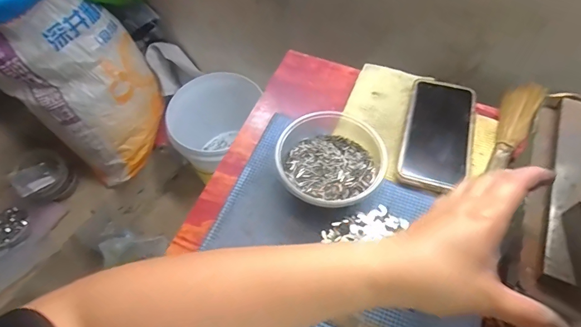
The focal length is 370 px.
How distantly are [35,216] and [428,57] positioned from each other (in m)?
1.001

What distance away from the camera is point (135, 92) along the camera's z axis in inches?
37.40

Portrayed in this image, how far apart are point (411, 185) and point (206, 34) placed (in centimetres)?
77.2

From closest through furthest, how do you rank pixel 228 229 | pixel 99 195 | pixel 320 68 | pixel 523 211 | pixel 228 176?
pixel 523 211 → pixel 228 229 → pixel 228 176 → pixel 320 68 → pixel 99 195

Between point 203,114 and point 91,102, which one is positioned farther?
point 203,114

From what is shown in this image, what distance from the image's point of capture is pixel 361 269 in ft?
0.838

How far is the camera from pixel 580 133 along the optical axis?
0.363m

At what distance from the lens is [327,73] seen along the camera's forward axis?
1.787ft

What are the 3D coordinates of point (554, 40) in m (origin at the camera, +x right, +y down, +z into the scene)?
(0.371, -0.173, 0.540)

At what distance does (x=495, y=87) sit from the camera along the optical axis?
63.6 centimetres

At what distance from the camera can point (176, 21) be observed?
1062 mm

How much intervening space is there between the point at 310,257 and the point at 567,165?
256mm

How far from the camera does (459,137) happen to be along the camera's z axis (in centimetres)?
44.3

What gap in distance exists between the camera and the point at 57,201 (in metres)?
0.975

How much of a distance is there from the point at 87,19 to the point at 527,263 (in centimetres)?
92.2

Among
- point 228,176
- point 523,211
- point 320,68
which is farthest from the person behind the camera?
point 320,68

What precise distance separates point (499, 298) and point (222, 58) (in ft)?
3.095

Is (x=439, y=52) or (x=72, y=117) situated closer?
(x=439, y=52)

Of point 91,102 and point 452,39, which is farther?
point 91,102

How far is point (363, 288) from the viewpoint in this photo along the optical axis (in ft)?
0.838

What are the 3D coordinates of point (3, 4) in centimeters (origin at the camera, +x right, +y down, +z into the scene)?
(-57.3, -31.6, 72.7)

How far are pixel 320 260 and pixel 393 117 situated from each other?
0.895 ft

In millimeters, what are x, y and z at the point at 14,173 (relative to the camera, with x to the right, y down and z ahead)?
(-704, 26, 933)
